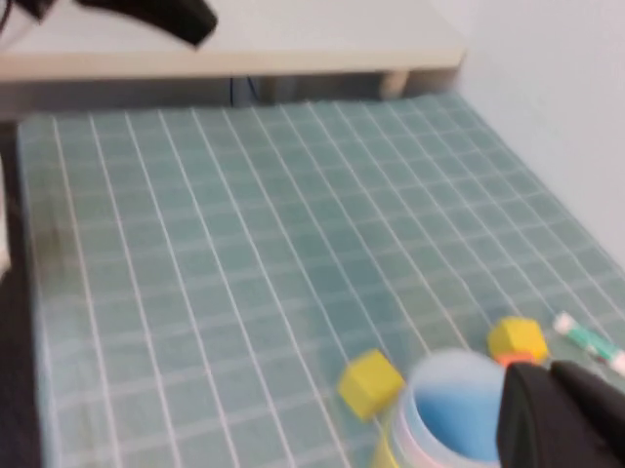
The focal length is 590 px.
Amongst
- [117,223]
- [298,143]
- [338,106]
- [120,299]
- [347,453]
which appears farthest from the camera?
[338,106]

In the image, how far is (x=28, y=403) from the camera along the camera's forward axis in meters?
0.43

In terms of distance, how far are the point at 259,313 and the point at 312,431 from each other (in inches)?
4.45

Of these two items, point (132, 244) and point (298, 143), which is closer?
point (132, 244)

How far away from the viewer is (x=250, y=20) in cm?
71.1

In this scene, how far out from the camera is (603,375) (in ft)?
1.70

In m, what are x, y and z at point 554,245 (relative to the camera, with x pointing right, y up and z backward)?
(0.260, -0.003, -0.621)

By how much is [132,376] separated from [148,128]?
1.016ft

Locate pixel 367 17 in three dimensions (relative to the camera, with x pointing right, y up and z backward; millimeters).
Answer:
(81, 293, -770)

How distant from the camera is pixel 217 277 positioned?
0.53 meters

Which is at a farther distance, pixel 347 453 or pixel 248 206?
pixel 248 206

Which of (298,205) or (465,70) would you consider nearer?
(298,205)

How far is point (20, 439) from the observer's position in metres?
0.42

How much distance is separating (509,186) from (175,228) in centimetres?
37.8

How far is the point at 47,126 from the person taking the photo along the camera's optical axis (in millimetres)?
632

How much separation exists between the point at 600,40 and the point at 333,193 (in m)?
0.30

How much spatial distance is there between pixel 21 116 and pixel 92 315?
0.30 meters

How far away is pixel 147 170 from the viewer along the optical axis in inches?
24.03

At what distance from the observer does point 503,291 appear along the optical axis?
565mm

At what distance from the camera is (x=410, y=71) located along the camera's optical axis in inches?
32.85

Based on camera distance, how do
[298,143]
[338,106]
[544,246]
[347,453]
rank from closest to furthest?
[347,453] → [544,246] → [298,143] → [338,106]

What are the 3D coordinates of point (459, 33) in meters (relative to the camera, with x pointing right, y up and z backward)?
(0.202, 0.275, -0.779)

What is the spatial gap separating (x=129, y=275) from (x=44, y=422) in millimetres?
140
